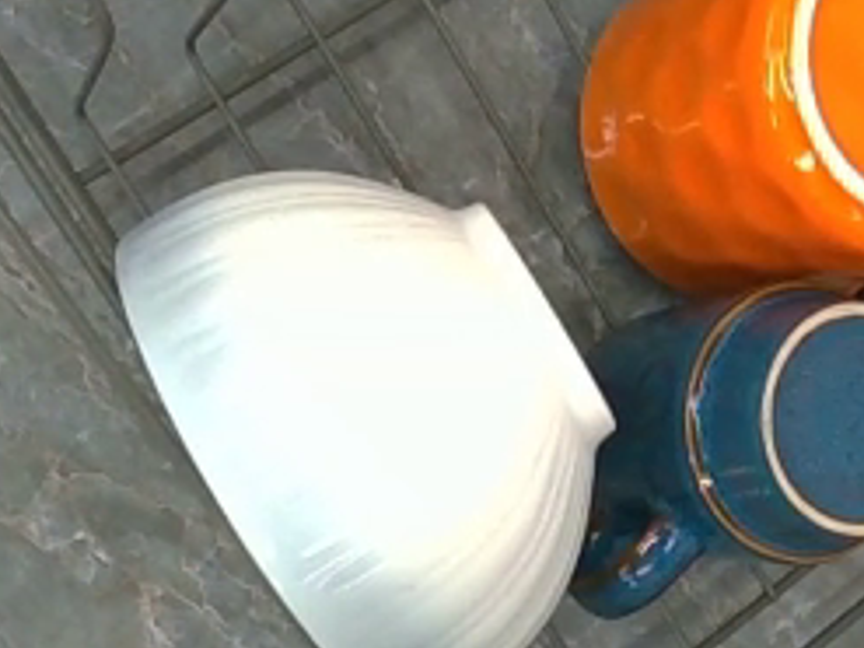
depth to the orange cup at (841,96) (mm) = 281
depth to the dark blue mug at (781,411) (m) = 0.29
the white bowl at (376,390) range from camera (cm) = 24
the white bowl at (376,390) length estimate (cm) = 10
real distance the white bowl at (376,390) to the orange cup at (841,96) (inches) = 5
